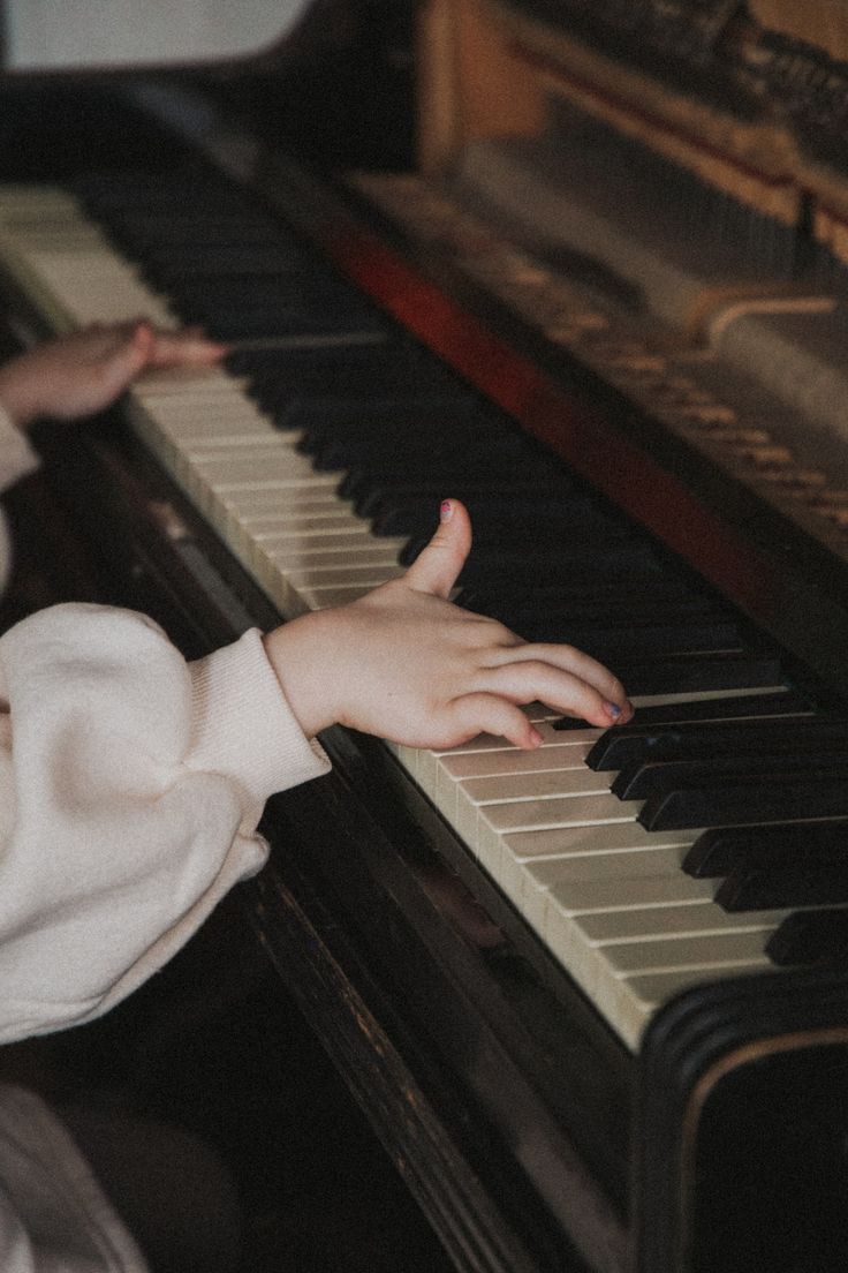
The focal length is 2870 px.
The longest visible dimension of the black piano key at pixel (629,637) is 8 centimeters.
